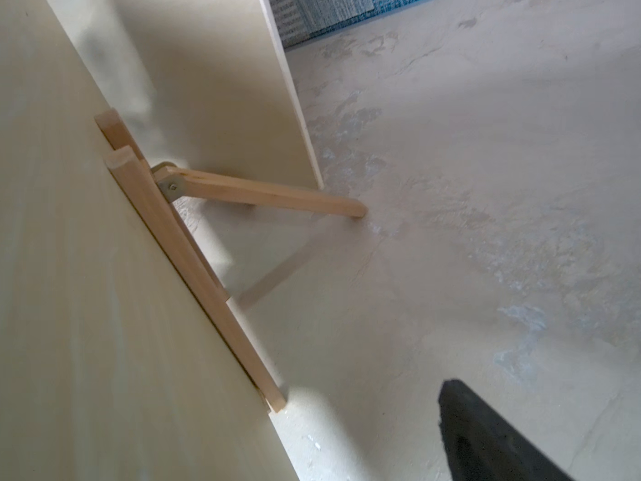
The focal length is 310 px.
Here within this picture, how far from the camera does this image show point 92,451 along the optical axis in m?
0.065

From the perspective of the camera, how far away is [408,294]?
0.315 m

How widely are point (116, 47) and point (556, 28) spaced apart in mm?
517

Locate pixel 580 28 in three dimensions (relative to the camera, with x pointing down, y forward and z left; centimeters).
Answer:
(-21.0, 33.7, -27.4)

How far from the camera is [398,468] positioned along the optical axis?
0.267 metres

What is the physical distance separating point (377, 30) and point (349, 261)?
35.8 centimetres

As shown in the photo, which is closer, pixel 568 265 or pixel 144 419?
pixel 144 419

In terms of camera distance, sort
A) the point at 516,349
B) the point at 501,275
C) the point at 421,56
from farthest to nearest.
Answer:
the point at 421,56
the point at 501,275
the point at 516,349

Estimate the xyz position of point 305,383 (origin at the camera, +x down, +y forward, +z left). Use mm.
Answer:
(139, 327, 17)

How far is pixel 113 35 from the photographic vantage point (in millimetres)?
347

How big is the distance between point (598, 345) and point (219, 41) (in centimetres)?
39.8

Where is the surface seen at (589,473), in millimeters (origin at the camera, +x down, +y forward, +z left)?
(143, 223, -176)

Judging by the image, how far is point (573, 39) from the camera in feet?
1.104

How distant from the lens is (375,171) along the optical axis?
38.8 cm

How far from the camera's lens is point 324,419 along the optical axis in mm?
306

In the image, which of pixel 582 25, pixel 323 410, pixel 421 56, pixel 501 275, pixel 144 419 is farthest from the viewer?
pixel 421 56

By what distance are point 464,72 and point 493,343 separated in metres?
0.294

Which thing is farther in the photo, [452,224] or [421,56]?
[421,56]

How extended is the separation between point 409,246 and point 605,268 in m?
0.150

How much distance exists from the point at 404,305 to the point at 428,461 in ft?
0.386

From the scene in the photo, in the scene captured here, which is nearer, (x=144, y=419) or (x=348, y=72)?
(x=144, y=419)

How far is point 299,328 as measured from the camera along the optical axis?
35.4cm

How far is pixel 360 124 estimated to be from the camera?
1.402 ft
